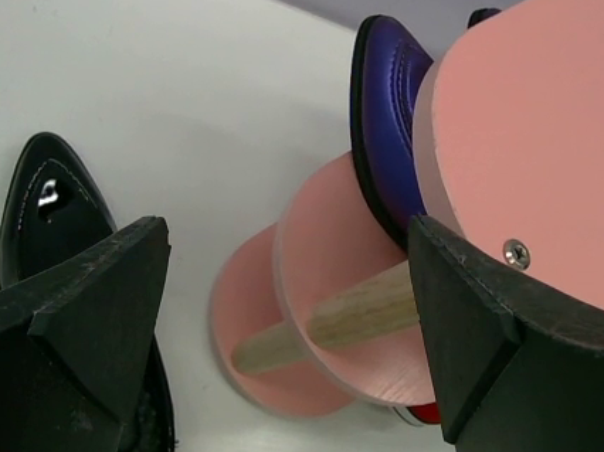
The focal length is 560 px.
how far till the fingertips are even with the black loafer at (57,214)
Roughly 17.2 cm ahead of the tips.
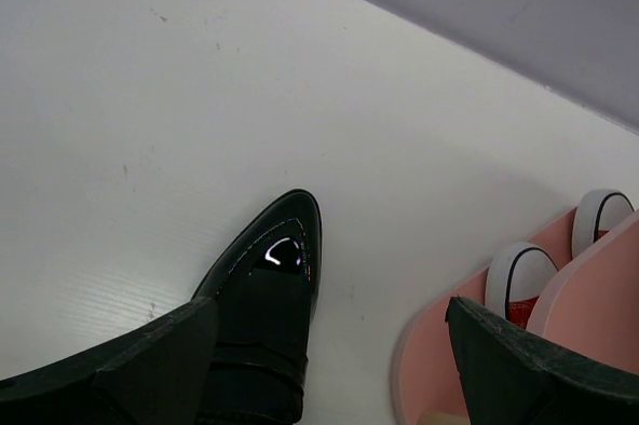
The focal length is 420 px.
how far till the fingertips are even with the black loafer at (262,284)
Roughly 10.3 cm ahead of the tips.
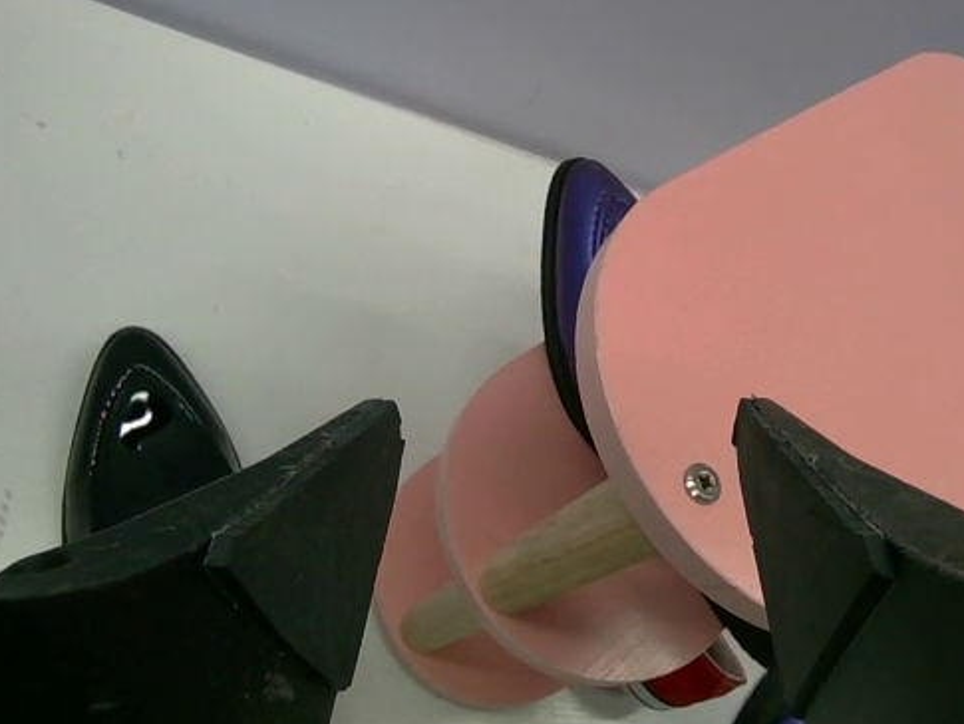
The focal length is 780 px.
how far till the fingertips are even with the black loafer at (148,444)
Roughly 14.8 cm ahead of the tips.
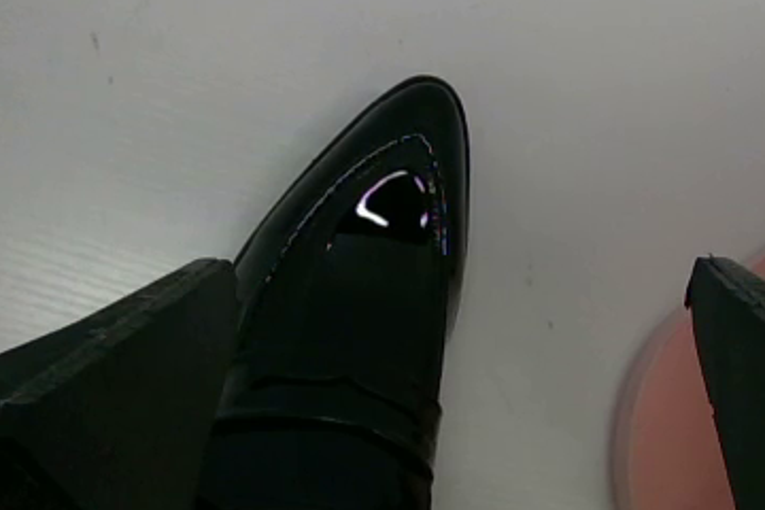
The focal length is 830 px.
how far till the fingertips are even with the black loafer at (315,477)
Roughly 1.2 cm ahead of the tips.
